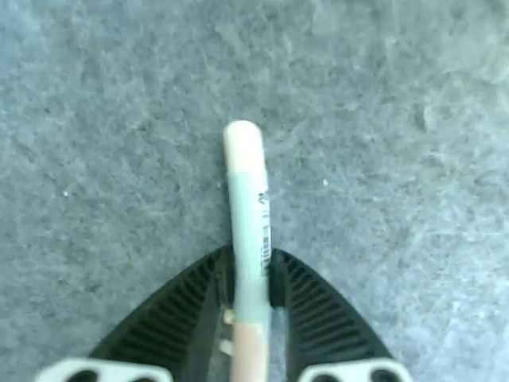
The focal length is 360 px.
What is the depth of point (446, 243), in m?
0.12
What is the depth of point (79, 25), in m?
0.11
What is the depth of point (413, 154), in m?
0.12
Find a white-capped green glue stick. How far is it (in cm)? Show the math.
Location: (248, 187)
Endpoints: (234, 251), (270, 250)
Size in pixels = √((270 - 234)² + (251 - 250)²) = 36 px
Real size ≈ 1.2 cm
Distance from the camera = focal length × real size / size in pixels = 360 × 1.2 / 36 = 12.0 cm
